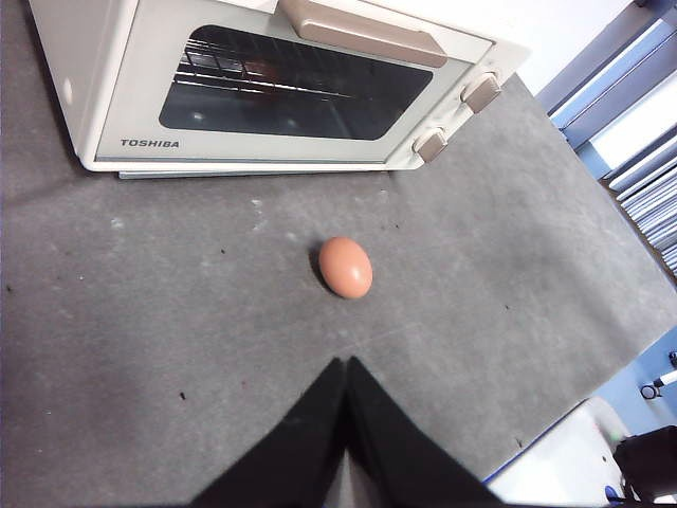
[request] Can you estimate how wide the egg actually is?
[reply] Looks like 4.6 centimetres.
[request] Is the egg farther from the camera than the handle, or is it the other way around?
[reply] The farther one is the egg.
